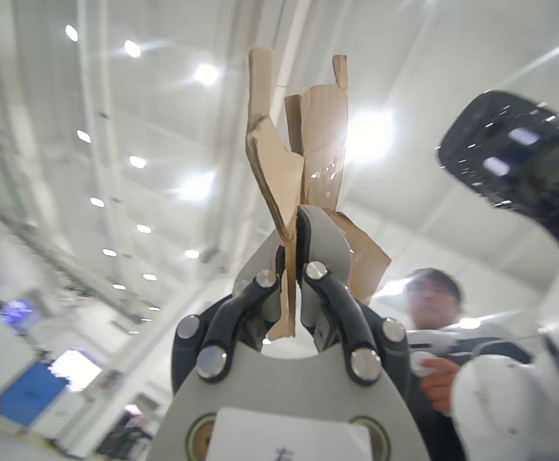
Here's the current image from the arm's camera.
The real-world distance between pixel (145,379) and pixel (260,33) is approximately 7.11 m.
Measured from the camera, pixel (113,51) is 2.89 m away.
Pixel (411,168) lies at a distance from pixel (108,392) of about 7.00 m.
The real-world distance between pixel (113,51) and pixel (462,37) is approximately 4.50 m.
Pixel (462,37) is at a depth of 1.92 m.
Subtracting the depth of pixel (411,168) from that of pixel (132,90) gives 0.47 m.
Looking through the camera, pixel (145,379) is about 4.68 m away.
